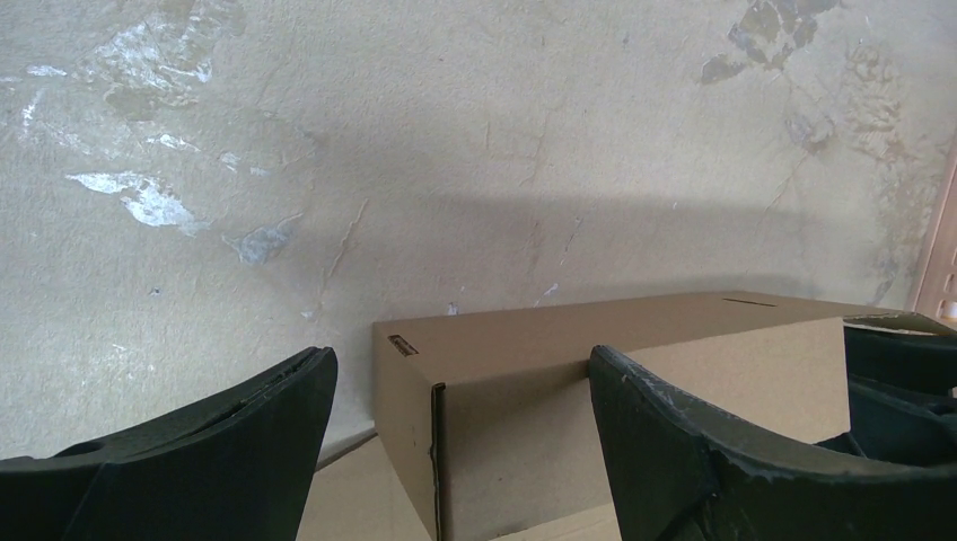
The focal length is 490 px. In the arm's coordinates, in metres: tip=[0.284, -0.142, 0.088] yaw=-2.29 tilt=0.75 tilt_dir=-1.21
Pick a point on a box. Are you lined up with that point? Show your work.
Box: at (483, 400)
Where the gripper would land, going straight down: (460, 356)
Offset right in the image ~ 0.000 m
Offset up in the image ~ -0.008 m
Image right, in the arm's axes = (cos(yaw), sin(yaw)) = (cos(-2.29), sin(-2.29)) = (-0.659, -0.752)
Image up, in the arm's axes = (-sin(yaw), cos(yaw)) = (0.752, -0.659)
Move = offset right * image right + offset up * image up = 0.000 * (-0.659, -0.752) + (-0.008) * (0.752, -0.659) = (-0.006, 0.005) m
Goal = tip + move = (0.284, -0.142) + (-0.006, 0.005) = (0.278, -0.137) m
Length of the move = sqrt((-0.006)**2 + 0.005**2) = 0.008 m
Lined up (within 0.02 m)? 0.008 < 0.02, so yes
